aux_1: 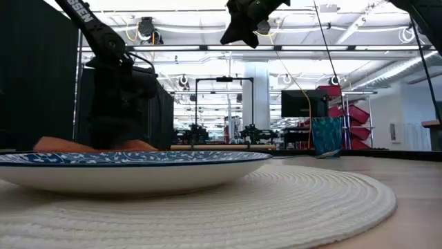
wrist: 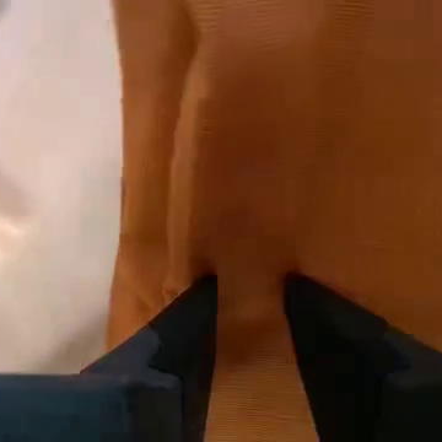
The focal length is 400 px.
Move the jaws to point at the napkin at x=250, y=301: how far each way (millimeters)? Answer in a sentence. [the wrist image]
To aim the arm at the napkin at x=250, y=301, jog it 2mm to the left and 1mm down.
